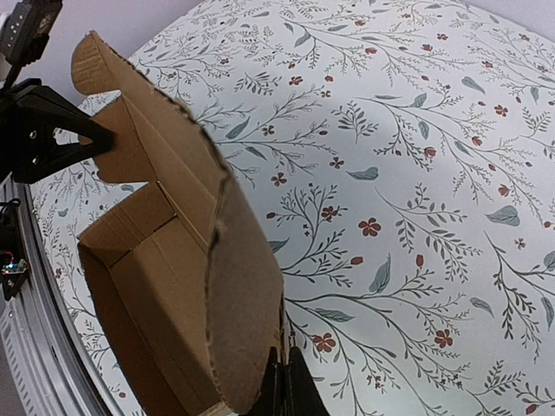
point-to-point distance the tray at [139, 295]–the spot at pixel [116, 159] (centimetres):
12.2
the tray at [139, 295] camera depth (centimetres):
24.1
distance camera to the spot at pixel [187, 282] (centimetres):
24.1
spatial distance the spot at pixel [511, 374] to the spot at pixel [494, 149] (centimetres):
19.8
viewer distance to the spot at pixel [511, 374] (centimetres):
14.6
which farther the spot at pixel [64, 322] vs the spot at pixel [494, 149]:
spot at pixel [64, 322]
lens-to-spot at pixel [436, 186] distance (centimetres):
22.7
